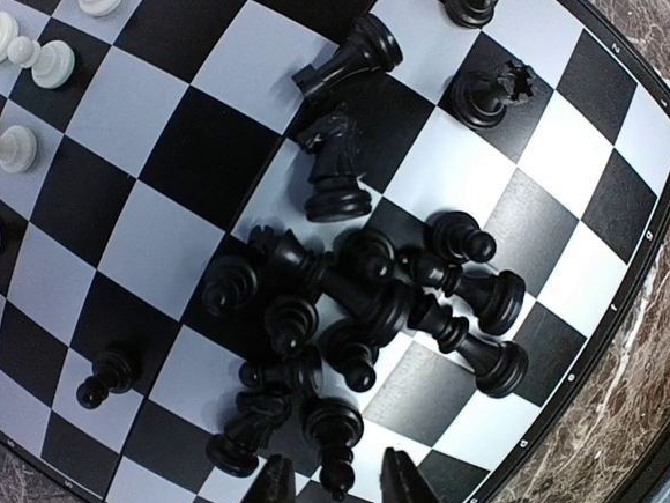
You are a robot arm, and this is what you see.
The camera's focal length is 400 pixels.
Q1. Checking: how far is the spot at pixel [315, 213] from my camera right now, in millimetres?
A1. The camera is separated from the spot at pixel [315, 213] by 97mm.

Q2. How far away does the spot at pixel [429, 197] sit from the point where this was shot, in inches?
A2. Seen from the camera, the spot at pixel [429, 197] lies at a depth of 4.4in.

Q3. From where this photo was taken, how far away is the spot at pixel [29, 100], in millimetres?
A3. In this image, the depth of the spot at pixel [29, 100] is roughly 98mm.

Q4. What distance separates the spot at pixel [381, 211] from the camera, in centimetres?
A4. The distance from the camera to the spot at pixel [381, 211] is 11.2cm.

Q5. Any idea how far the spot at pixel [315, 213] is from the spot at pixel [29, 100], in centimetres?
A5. The distance of the spot at pixel [315, 213] from the spot at pixel [29, 100] is about 10.5cm.

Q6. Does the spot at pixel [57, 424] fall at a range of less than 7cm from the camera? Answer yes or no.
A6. No.

